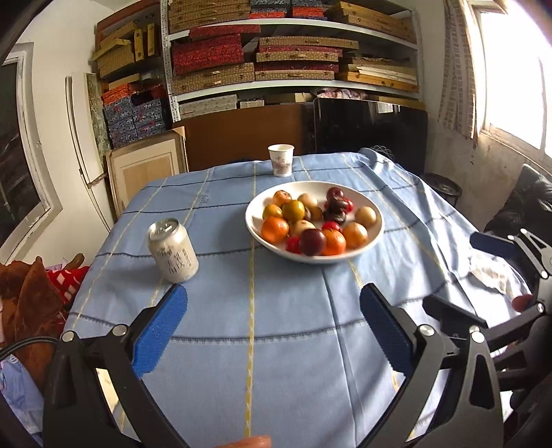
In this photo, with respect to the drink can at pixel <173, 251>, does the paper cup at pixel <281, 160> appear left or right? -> right
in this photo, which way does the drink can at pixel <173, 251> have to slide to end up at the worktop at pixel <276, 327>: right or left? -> right
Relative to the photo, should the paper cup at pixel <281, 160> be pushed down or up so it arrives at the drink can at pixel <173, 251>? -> down
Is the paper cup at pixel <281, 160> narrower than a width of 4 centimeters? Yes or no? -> No
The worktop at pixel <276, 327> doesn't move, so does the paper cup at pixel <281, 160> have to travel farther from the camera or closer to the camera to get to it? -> closer
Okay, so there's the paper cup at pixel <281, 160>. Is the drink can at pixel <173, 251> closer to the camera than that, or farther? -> closer
